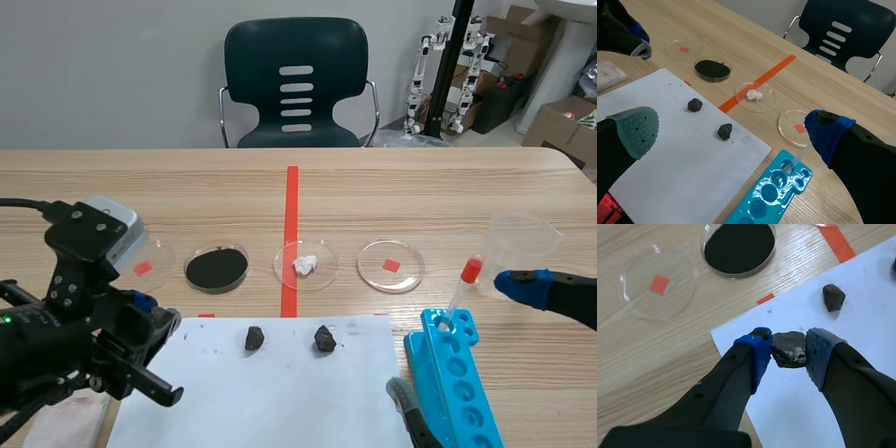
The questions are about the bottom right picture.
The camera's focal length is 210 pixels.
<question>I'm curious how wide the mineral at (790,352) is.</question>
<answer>22 millimetres</answer>
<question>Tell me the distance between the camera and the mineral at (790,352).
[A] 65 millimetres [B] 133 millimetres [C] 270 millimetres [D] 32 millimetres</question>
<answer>[B] 133 millimetres</answer>
